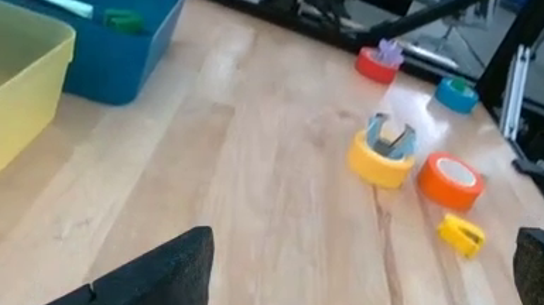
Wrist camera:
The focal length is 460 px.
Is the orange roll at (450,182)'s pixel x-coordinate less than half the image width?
no
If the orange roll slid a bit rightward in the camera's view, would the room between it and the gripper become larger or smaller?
larger
